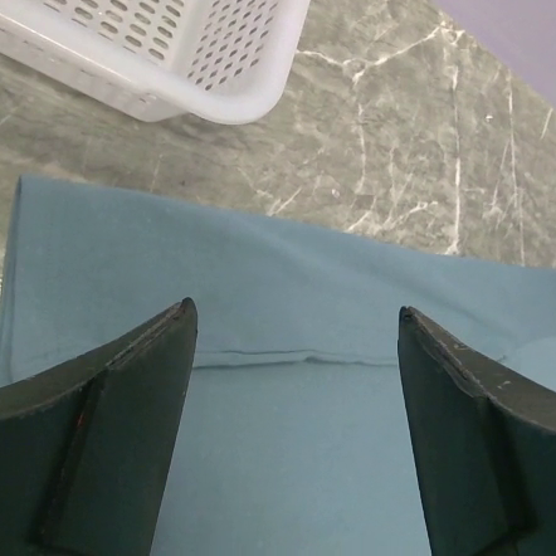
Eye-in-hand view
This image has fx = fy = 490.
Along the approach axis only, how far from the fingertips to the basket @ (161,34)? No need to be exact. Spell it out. Twenty-four centimetres.
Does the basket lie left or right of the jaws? Left.
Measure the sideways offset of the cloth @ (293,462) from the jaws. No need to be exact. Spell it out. One centimetre left.
